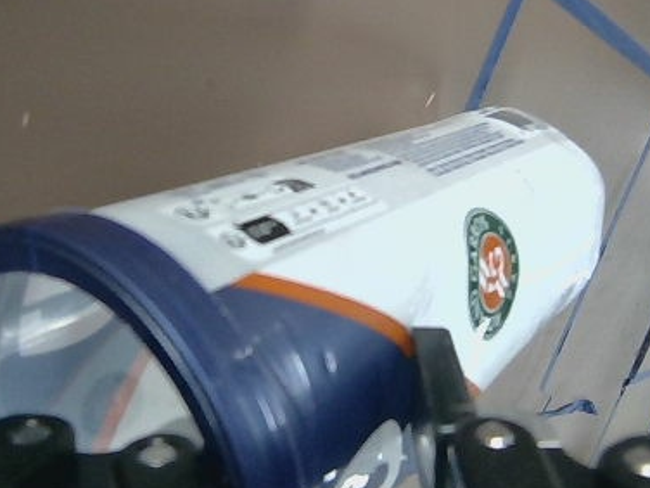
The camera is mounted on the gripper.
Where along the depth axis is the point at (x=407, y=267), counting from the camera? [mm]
171

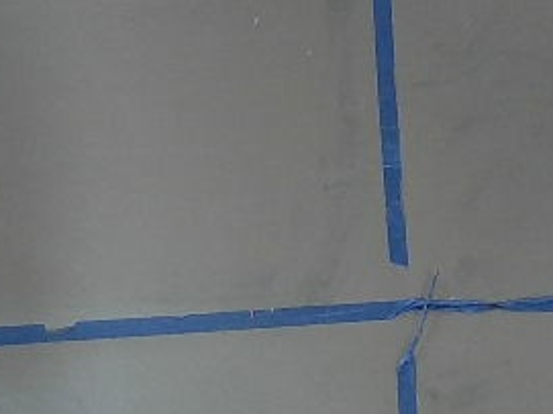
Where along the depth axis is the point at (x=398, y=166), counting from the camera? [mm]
506

